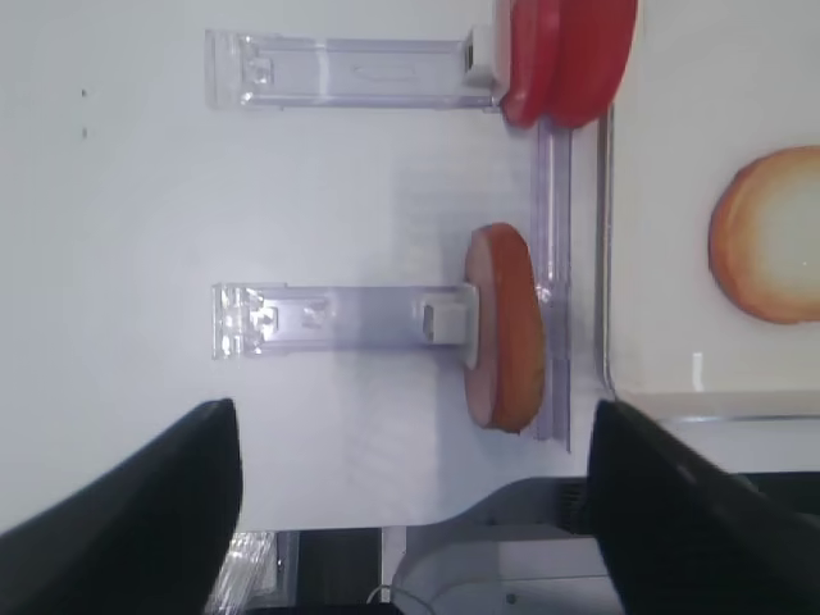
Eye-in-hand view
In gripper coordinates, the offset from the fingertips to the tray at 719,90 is 167 mm right, 40 mm up and 250 mm forward.
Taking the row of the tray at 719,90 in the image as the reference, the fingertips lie below it.
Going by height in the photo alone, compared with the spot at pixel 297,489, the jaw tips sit higher.
